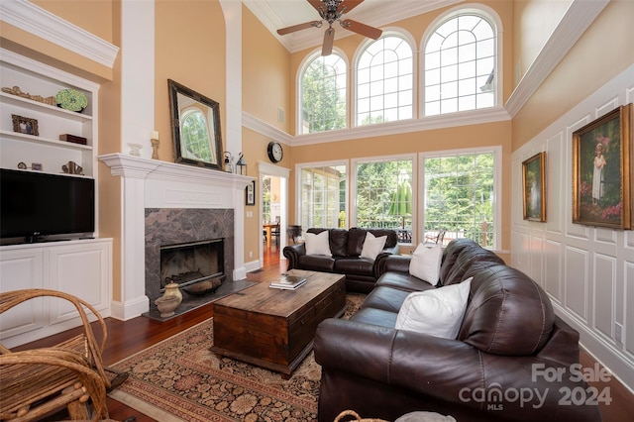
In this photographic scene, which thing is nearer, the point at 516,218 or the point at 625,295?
the point at 625,295

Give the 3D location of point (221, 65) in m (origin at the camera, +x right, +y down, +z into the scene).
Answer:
(-1.61, -2.45, 4.41)

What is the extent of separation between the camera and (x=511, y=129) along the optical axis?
4.71 metres

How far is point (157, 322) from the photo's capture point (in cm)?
289

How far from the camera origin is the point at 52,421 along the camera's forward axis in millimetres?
1510

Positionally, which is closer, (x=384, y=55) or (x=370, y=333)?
(x=370, y=333)

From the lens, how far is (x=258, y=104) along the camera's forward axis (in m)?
5.56

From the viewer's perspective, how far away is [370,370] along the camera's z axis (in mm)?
1178

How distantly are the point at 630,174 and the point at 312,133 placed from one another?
5.36 metres

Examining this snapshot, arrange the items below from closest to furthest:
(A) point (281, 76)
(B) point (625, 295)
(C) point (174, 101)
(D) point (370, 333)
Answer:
(D) point (370, 333)
(B) point (625, 295)
(C) point (174, 101)
(A) point (281, 76)

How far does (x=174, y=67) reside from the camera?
3619mm

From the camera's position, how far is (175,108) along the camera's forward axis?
3.57 meters

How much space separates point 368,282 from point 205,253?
8.57ft

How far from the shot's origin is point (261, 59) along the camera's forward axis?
5641mm

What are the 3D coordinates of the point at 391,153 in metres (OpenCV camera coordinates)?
(1.62, -1.25, 5.65)

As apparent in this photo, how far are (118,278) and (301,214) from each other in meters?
4.17

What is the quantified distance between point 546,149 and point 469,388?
11.3ft

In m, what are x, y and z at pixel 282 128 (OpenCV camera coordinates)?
(-0.84, -2.03, 6.40)

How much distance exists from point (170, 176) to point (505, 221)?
5.55m

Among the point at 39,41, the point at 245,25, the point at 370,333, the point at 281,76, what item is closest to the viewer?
the point at 370,333

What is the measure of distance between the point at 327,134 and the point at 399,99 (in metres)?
1.75

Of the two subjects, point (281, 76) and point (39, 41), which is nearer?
point (39, 41)

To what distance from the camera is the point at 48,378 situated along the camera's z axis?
125 centimetres
